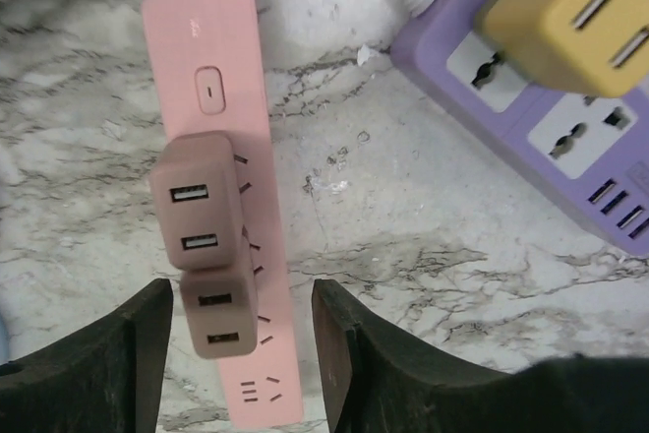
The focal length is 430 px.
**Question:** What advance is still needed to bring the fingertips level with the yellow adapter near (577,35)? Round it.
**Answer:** 4 cm more.

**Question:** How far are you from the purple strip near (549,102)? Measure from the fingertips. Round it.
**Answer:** Distance is 15 cm.

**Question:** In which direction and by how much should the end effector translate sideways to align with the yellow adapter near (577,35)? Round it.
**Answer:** Around 10 cm to the right.

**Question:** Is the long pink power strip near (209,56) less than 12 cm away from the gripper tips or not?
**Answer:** yes

